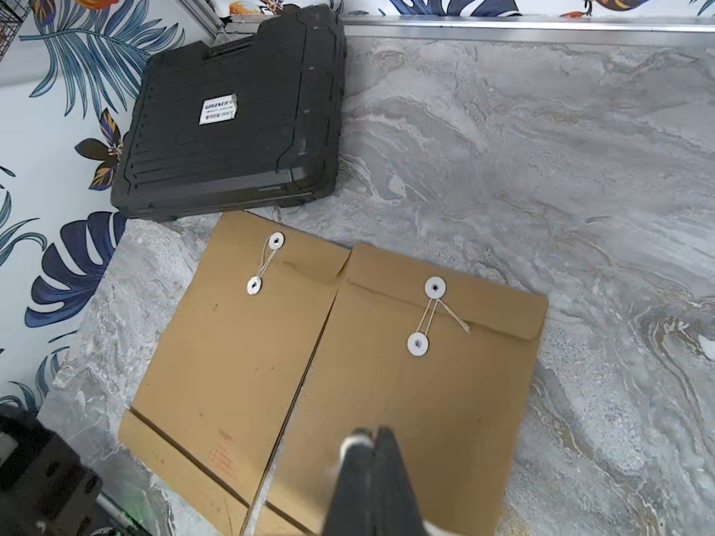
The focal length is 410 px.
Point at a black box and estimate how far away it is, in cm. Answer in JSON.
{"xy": [232, 139], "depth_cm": 57.7}
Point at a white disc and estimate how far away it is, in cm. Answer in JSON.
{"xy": [415, 343], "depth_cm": 46.9}
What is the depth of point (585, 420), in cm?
39.1
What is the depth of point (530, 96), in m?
0.525
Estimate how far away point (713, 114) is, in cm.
44.1
